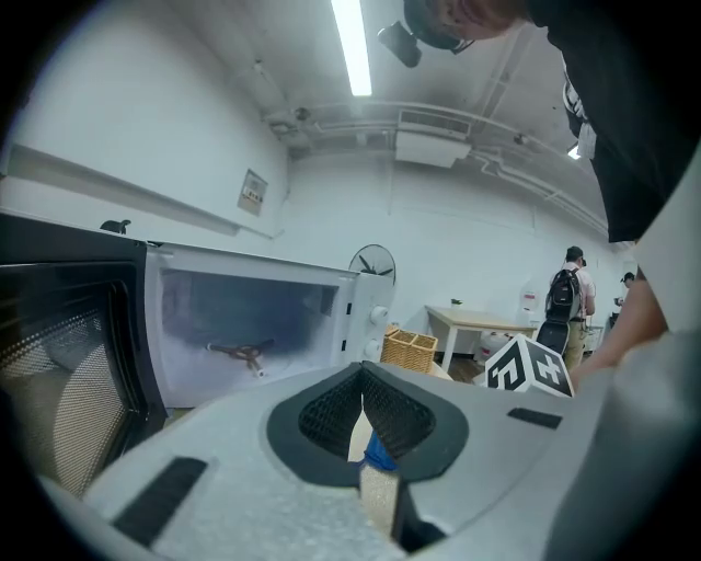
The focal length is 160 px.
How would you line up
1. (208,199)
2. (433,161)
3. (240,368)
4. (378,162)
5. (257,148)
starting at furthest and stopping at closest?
(378,162), (433,161), (257,148), (208,199), (240,368)

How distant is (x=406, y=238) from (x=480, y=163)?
1.763 metres

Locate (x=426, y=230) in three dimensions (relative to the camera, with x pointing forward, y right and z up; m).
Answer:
(2.213, 1.010, 0.715)

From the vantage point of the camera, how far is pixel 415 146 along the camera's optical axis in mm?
1774

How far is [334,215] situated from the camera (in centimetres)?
238.7

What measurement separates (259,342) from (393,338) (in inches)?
15.23

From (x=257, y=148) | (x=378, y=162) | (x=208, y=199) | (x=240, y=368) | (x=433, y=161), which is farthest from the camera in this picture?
(x=378, y=162)

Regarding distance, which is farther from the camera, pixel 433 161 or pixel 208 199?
pixel 433 161

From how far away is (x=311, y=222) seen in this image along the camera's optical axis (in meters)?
2.434

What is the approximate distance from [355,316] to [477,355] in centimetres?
284.0

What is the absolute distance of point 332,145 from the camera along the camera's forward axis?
227.8 centimetres

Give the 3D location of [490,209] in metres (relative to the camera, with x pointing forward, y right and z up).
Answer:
(2.058, 2.092, 1.106)

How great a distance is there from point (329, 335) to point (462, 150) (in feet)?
8.628

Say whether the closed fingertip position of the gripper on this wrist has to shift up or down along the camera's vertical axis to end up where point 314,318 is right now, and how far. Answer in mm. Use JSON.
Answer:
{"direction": "down", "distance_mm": 33}

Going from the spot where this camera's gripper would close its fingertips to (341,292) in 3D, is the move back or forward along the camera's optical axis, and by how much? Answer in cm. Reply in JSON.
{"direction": "forward", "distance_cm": 20.7}

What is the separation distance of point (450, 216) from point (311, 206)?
211.5 centimetres

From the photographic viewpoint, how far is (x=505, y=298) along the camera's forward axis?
6.675 ft

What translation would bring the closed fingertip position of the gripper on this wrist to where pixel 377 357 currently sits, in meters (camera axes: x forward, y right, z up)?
(0.238, 0.040, -0.118)

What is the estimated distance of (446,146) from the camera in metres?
1.617

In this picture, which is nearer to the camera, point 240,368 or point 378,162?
point 240,368

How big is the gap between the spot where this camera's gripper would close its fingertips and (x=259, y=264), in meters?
0.191

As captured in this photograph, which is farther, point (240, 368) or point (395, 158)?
point (395, 158)

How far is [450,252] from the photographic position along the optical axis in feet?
7.113

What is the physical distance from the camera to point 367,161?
230.2 centimetres

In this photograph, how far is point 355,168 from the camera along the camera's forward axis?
233.2cm

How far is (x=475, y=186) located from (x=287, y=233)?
309.5 cm

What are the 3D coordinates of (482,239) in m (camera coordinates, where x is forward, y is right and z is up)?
(2.091, 1.887, 0.616)
